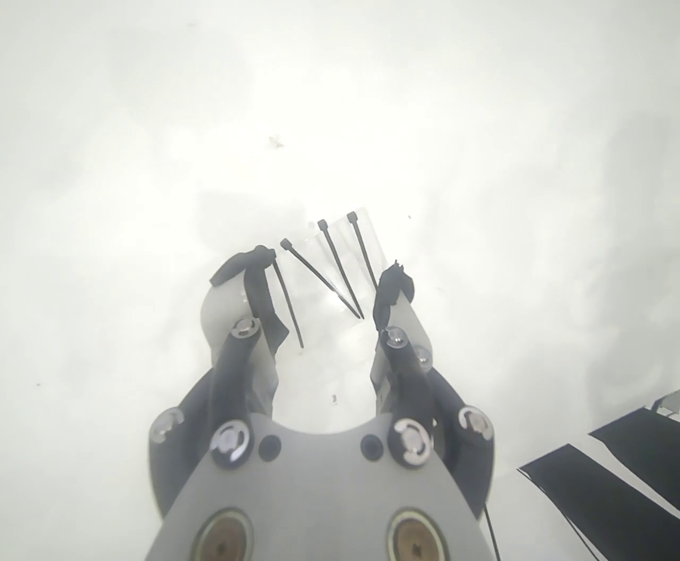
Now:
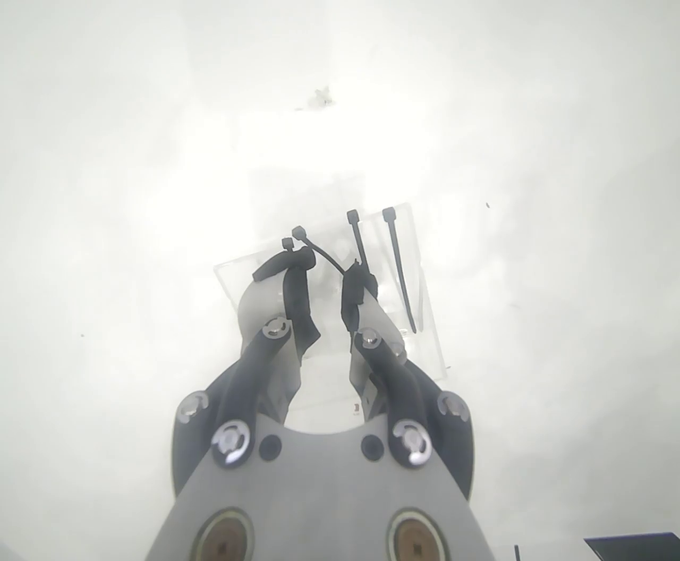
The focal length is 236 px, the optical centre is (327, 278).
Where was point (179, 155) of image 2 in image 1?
[145, 192]
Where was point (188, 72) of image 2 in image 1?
[150, 121]
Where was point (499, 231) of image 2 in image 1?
[420, 235]
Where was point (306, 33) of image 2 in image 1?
[255, 92]
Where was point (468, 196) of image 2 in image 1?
[395, 211]
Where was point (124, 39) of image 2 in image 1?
[82, 92]
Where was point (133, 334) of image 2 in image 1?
[100, 372]
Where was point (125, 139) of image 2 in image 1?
[85, 181]
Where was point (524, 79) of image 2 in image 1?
[418, 128]
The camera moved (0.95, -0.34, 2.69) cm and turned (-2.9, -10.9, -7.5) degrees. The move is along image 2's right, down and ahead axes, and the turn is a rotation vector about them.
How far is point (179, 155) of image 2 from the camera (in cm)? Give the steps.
In image 1: (145, 192)
Lens distortion: small
With the camera's turn undone = (145, 192) rotated by (2.9, 10.9, 7.5) degrees = (217, 170)
Disparity in x = 217 - 179 = 38 px
Pixels from centre = 217 - 327 = -110 px
Depth = (focal length · move right - pixels from centre · move ahead) / disparity = (236 · 0.95 - (-110) · 2.69) / 38 = (224.2 - (-295.9)) / 38 = 520.1 / 38 = 13.7 cm
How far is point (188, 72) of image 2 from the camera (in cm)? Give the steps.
In image 1: (150, 121)
Lens distortion: small
With the camera's turn undone = (150, 121) rotated by (2.9, 10.9, 7.5) degrees = (227, 103)
Disparity in x = 227 - 188 = 39 px
Pixels from centre = 227 - 327 = -100 px
Depth = (focal length · move right - pixels from centre · move ahead) / disparity = (236 · 0.95 - (-100) · 2.69) / 39 = (224.2 - (-269)) / 39 = 493.2 / 39 = 12.6 cm
